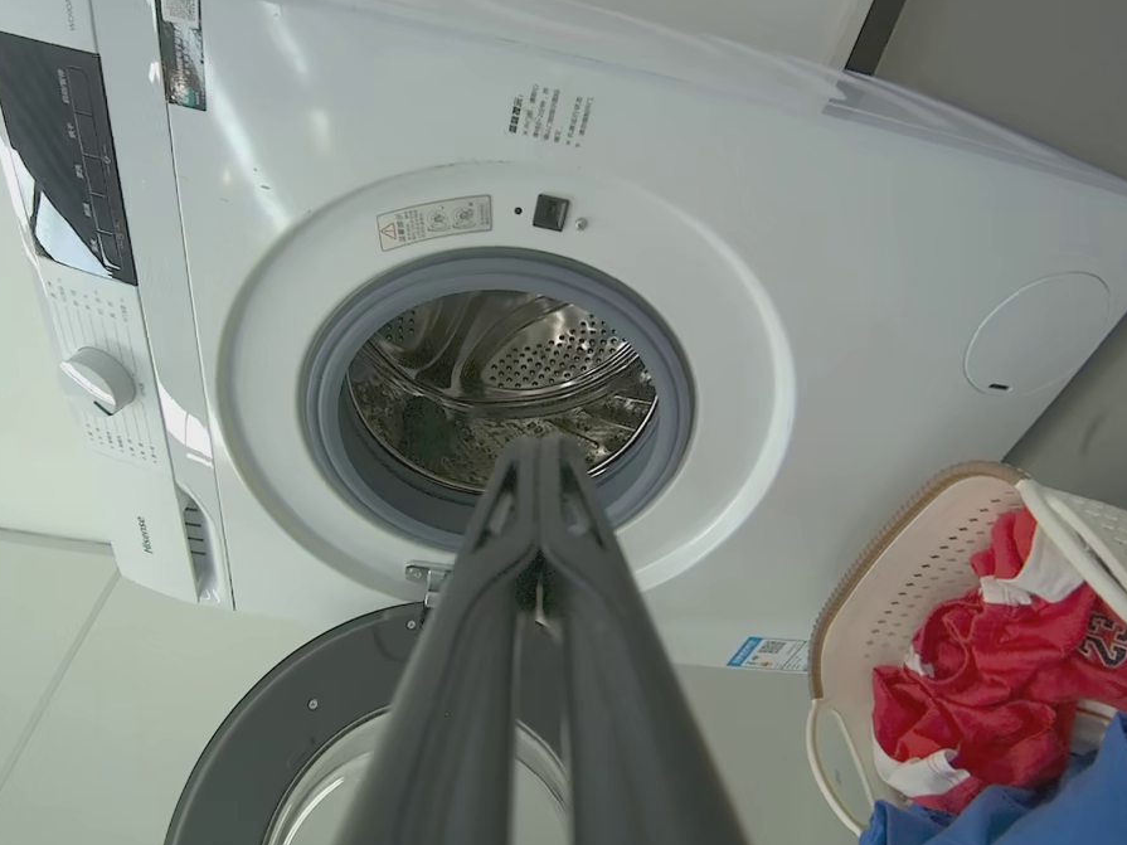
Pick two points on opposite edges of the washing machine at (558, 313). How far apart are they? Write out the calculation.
True size: about 82.9 cm
Edge pixels: (80, 431), (1115, 178)
Size in the image = sqrt((1115 - 80)^2 + (431 - 178)^2) = 1065 px
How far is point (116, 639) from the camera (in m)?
1.23
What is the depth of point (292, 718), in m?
0.57
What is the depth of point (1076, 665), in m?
0.44
